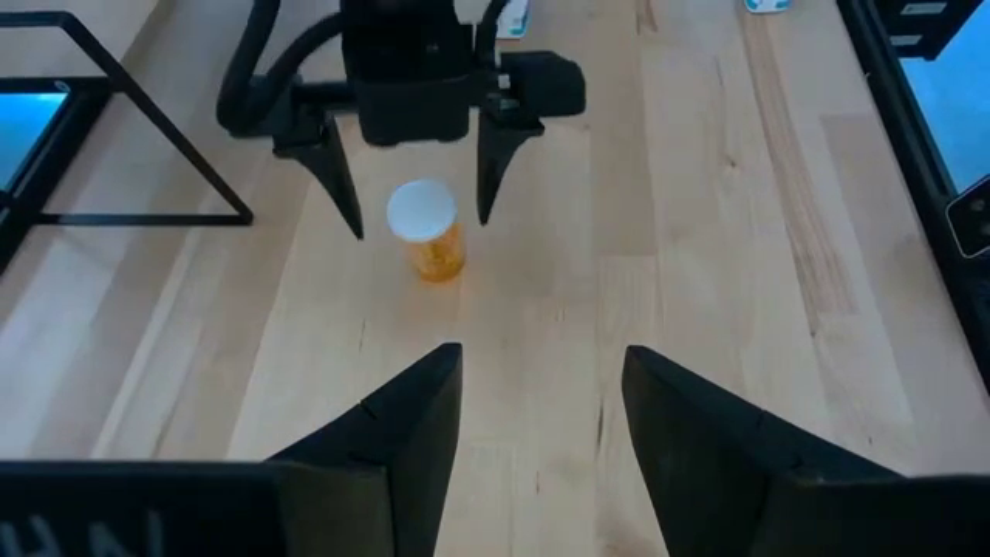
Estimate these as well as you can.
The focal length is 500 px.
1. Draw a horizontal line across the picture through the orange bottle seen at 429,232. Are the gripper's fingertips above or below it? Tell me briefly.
The gripper's fingertips appear below the orange bottle seen at 429,232 in the picture.
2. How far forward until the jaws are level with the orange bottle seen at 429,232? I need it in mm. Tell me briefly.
208 mm ahead.
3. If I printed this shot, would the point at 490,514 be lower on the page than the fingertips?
Yes.
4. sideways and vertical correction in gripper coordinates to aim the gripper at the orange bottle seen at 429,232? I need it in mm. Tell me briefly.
You'd move 55 mm to the left and 22 mm down.
